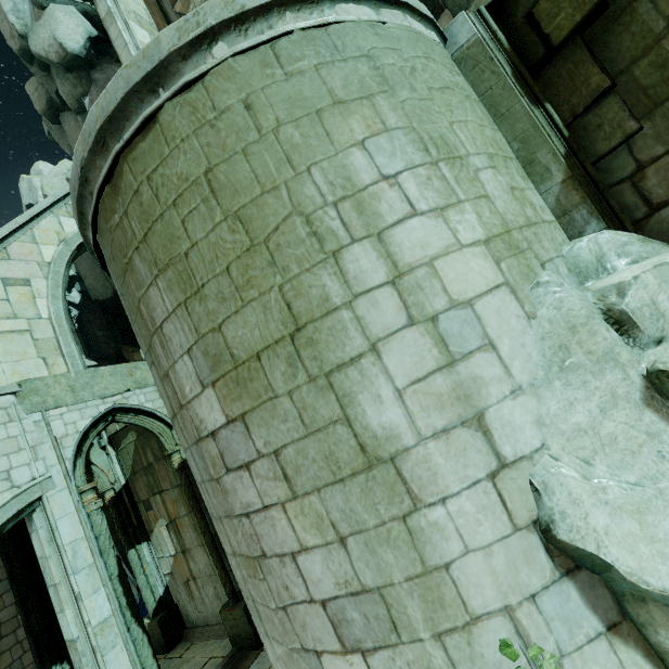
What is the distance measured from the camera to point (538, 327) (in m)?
2.64

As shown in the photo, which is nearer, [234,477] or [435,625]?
[435,625]

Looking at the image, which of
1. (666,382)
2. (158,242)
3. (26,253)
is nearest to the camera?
(666,382)

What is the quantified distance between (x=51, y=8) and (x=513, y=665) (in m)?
24.7

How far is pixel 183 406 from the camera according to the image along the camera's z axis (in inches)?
132

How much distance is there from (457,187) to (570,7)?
2920 mm

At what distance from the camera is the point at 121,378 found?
8.91m

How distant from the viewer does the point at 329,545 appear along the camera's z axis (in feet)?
8.47

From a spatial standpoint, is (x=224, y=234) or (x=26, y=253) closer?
(x=224, y=234)

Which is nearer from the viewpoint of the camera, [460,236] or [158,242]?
[460,236]

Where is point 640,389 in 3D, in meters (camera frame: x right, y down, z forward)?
(2.13, 0.39, 2.39)

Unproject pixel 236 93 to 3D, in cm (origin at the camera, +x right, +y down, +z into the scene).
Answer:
(-81, -199, 291)

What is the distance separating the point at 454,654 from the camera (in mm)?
2265

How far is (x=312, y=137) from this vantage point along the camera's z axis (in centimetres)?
281

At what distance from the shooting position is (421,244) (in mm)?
2640

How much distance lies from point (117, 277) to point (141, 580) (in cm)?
1142

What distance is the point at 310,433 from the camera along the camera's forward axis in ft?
8.52

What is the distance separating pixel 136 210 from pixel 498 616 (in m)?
4.32

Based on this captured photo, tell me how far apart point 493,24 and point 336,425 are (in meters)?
4.92

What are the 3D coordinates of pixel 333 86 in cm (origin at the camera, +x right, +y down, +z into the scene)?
(-1, -205, 289)

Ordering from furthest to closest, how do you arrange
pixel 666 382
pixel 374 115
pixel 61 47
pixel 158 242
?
pixel 61 47 → pixel 158 242 → pixel 374 115 → pixel 666 382

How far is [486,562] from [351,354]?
5.40 feet

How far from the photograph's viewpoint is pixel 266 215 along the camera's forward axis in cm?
277
